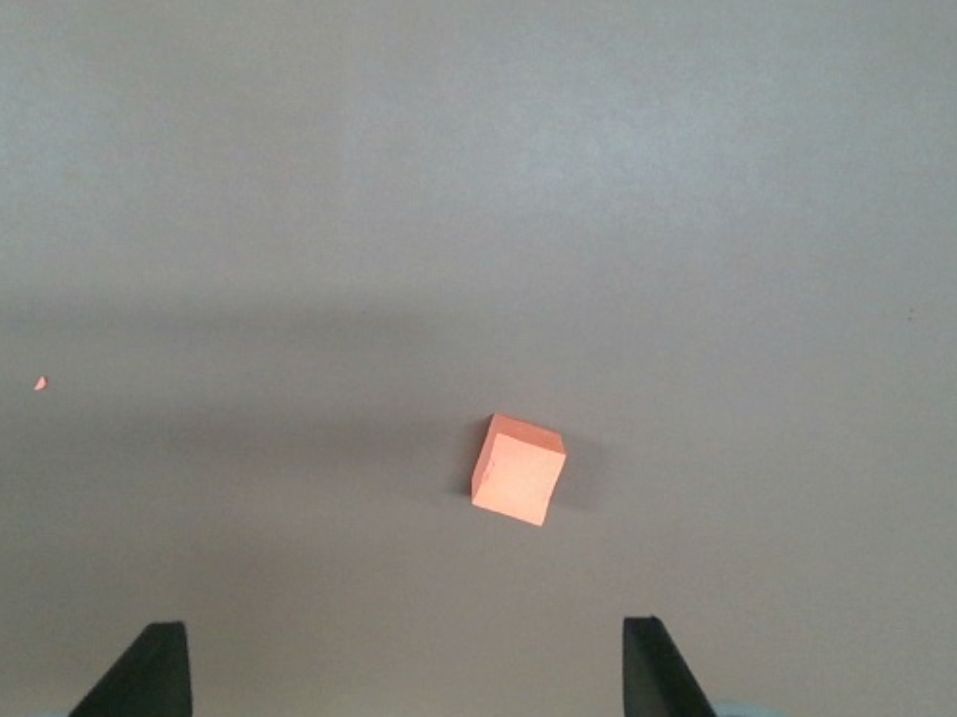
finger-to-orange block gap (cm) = 41.7
